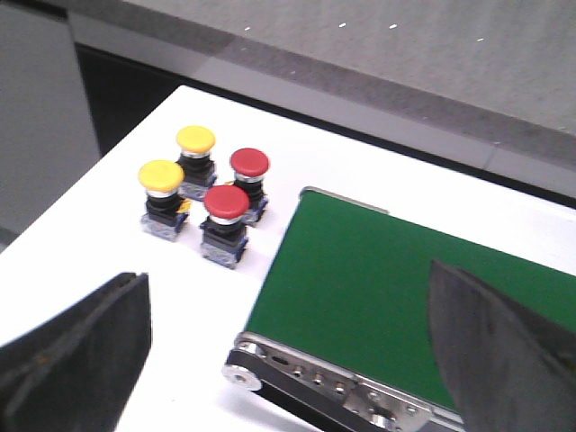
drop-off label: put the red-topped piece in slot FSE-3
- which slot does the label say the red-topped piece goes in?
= the label says it goes in slot FSE-3.
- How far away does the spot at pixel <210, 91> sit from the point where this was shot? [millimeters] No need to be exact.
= 630
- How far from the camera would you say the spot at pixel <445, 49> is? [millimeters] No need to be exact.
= 556
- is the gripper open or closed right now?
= the gripper is open, with its two fingers spread apart.
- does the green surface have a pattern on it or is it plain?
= the green surface looks plain, with no pattern on it.
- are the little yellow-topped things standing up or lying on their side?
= standing upright
